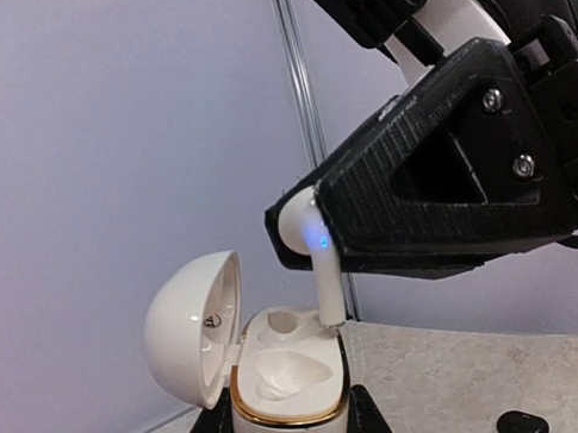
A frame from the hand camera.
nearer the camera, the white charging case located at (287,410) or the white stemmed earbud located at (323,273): The white charging case.
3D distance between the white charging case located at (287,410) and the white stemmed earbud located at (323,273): 3.1 cm.
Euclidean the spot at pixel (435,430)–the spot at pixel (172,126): 62.2 cm.
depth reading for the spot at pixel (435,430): 46.3 cm.
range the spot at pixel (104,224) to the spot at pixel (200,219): 17.9 cm.
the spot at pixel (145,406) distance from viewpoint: 62.4 cm.
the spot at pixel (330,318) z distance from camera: 8.8 cm.
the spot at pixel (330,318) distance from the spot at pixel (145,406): 65.9 cm.
